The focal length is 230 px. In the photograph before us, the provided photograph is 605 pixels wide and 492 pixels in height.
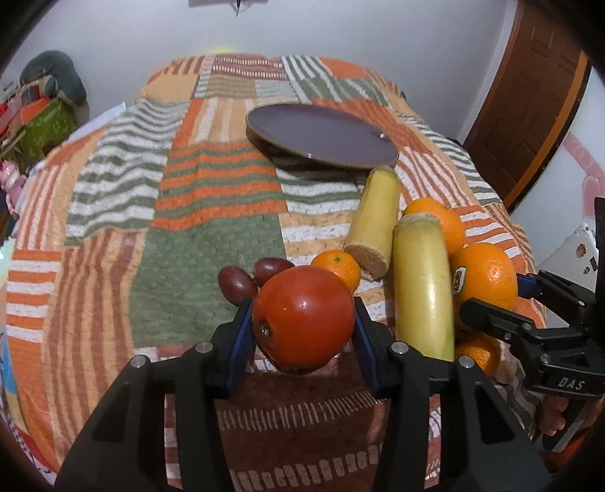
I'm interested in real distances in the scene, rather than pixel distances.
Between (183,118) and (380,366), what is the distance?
35.5 cm

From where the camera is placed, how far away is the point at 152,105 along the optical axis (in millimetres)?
269

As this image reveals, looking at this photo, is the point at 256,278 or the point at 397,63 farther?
the point at 397,63

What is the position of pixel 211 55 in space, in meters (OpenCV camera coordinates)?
(-0.230, -0.472, 0.405)

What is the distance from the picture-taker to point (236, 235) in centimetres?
16.5

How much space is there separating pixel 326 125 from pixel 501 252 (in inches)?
10.51

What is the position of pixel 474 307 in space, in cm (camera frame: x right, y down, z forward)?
(10.3, 3.8, 10.8)

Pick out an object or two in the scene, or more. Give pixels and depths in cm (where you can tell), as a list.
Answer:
- tomato [303,316]: 8.7 cm
- mandarin [337,269]

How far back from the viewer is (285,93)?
0.385 m

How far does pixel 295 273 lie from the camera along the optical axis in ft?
0.329

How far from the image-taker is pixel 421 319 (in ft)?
0.374

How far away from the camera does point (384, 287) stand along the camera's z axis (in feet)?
0.519

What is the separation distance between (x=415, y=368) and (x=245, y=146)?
246mm

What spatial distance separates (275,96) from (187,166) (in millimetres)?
267

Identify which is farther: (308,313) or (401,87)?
(401,87)

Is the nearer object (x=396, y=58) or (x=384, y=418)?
(x=384, y=418)

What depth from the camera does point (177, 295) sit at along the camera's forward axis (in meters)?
0.128

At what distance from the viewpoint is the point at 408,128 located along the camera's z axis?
0.357 m
